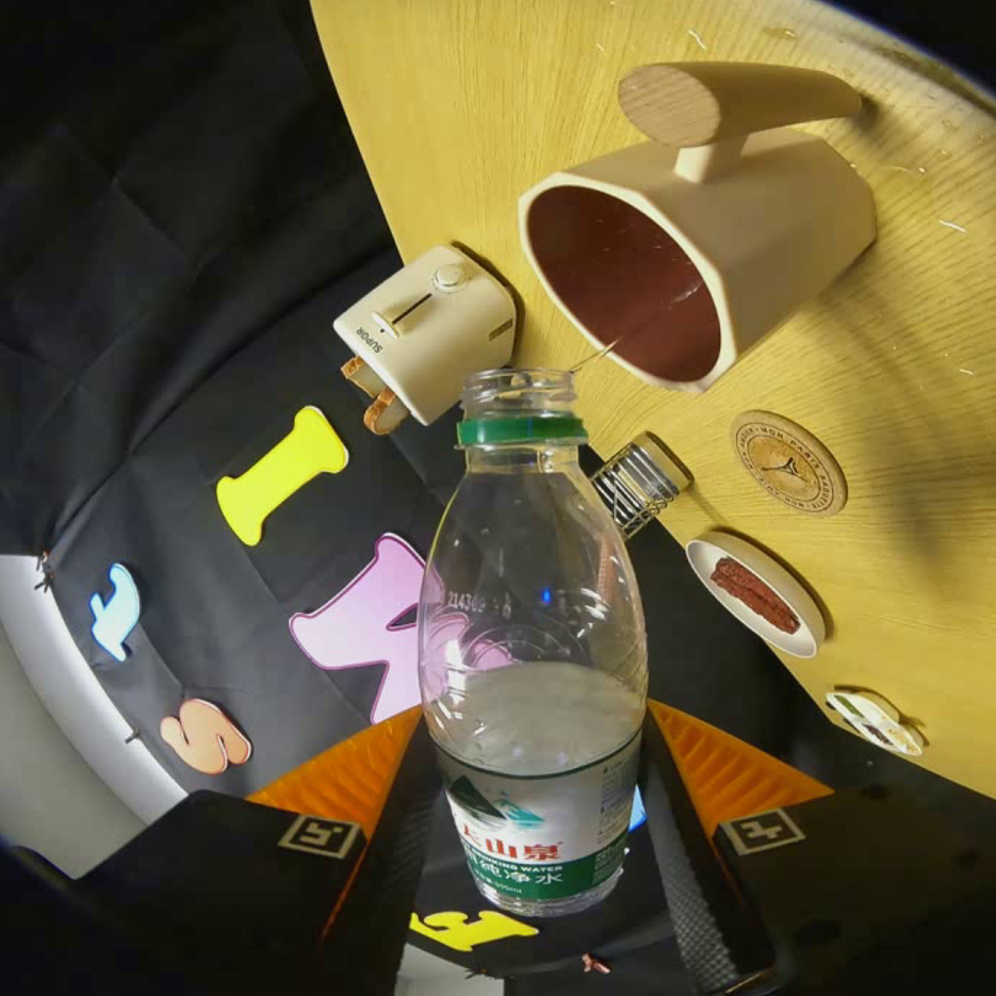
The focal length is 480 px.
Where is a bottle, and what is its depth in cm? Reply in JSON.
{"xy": [529, 614], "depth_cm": 10.1}
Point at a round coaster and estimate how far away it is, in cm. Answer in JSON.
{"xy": [787, 462], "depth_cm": 29.0}
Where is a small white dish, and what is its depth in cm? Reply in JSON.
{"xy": [716, 545], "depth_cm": 45.5}
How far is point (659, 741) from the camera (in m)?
0.11
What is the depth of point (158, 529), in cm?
77.1
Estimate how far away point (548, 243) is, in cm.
12.8
